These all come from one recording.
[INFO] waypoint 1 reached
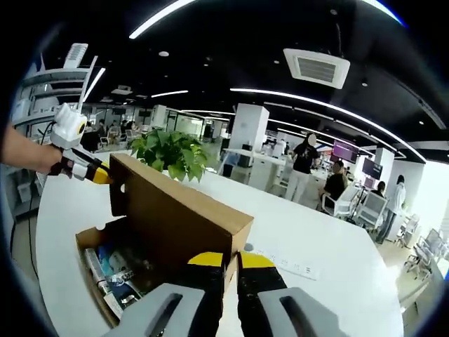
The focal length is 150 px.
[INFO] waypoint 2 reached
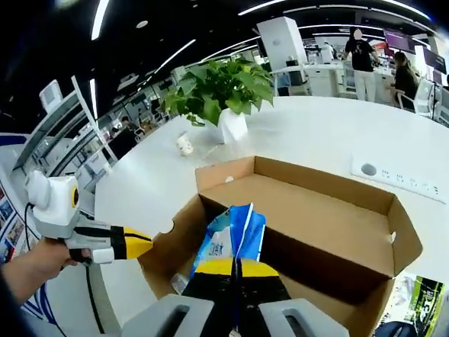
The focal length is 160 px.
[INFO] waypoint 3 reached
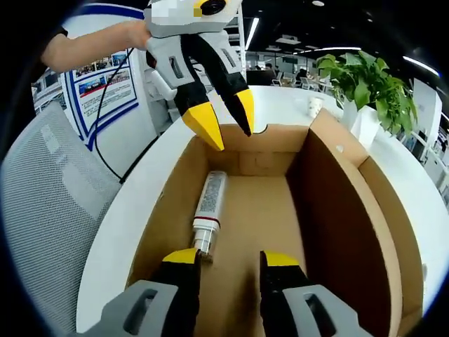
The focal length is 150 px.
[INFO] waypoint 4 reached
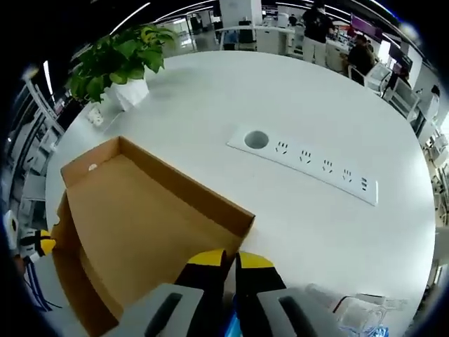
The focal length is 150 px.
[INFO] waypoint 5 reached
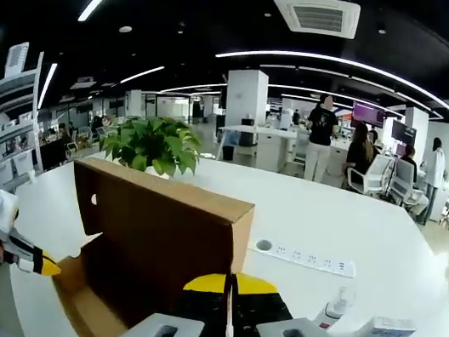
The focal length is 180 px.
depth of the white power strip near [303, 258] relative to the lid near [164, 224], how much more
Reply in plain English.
The depth gap between the lid near [164, 224] and the farther white power strip near [303, 258] is 0.19 meters.
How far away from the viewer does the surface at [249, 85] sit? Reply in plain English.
Seen from the camera, the surface at [249, 85] lies at a depth of 5.06 meters.
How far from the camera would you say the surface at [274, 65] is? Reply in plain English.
From the lens, the surface at [274, 65] is about 4.48 meters away.
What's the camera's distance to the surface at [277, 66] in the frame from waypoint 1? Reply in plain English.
The picture puts the surface at [277, 66] in the frame from waypoint 1 at a depth of 2.10 meters.
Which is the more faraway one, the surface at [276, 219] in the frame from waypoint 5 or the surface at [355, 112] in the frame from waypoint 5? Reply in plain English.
Of the surface at [276, 219] in the frame from waypoint 5 and the surface at [355, 112] in the frame from waypoint 5, the one with the larger depth is the surface at [355, 112] in the frame from waypoint 5.
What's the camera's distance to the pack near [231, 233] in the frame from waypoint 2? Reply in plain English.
The picture puts the pack near [231, 233] in the frame from waypoint 2 at a depth of 0.12 meters.
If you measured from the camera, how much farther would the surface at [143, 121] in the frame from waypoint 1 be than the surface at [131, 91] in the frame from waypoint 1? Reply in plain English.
Subtracting the depth of the surface at [131, 91] in the frame from waypoint 1 from that of the surface at [143, 121] in the frame from waypoint 1 gives 1.23 meters.
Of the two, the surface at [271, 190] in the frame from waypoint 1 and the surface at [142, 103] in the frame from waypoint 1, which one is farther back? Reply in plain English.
Between the surface at [271, 190] in the frame from waypoint 1 and the surface at [142, 103] in the frame from waypoint 1, the more distant from the lens is the surface at [142, 103] in the frame from waypoint 1.
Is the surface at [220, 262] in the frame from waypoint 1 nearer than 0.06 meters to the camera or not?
Nope.
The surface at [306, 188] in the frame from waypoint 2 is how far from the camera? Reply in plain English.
The surface at [306, 188] in the frame from waypoint 2 is at a depth of 0.27 meters.
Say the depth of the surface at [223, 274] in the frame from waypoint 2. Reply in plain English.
Looking through the camera, the surface at [223, 274] in the frame from waypoint 2 is about 0.08 meters away.
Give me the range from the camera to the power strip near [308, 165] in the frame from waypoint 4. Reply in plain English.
The power strip near [308, 165] in the frame from waypoint 4 lies at roughly 0.21 meters from the camera.
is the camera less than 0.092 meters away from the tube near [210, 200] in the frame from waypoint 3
Nope.
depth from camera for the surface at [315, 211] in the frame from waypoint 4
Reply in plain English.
The distance from the camera to the surface at [315, 211] in the frame from waypoint 4 is 0.18 meters.
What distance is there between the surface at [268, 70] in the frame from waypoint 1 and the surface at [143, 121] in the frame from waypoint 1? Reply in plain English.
The segment joining the surface at [268, 70] in the frame from waypoint 1 and the surface at [143, 121] in the frame from waypoint 1 has a length of 5.63 meters.
